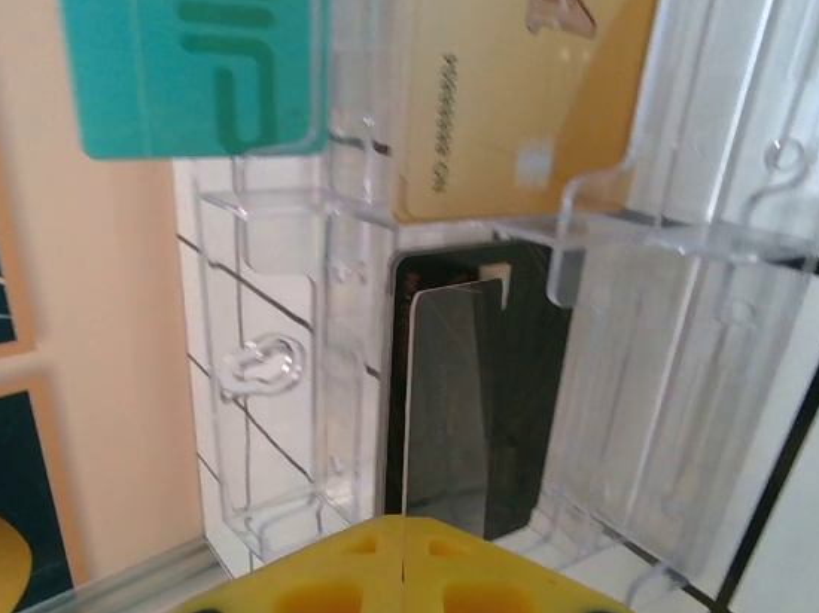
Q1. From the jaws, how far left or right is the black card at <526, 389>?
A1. right by 32 mm

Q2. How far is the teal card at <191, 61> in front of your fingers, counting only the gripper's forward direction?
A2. ~67 mm

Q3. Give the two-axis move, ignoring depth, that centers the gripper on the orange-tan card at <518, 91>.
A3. right by 22 mm / up by 64 mm

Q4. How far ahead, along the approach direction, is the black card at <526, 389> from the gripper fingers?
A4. ~64 mm

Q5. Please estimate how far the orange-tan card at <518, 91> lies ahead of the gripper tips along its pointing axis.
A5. ~54 mm

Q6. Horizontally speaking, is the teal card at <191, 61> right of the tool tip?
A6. no

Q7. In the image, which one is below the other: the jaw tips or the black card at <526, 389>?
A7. the jaw tips

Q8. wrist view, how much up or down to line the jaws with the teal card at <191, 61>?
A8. up by 69 mm

